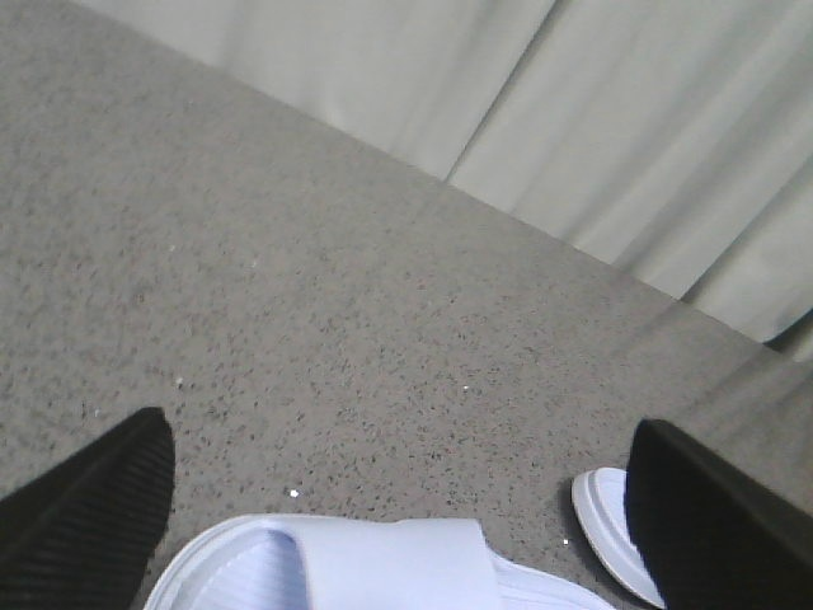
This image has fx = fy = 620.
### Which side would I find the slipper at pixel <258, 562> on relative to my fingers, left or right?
Left

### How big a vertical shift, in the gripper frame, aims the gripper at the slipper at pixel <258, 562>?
Down by 11.5 centimeters

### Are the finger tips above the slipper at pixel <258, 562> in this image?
Yes

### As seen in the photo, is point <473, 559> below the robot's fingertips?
Yes

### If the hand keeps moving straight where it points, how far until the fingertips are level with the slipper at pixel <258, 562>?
Around 9.2 centimeters

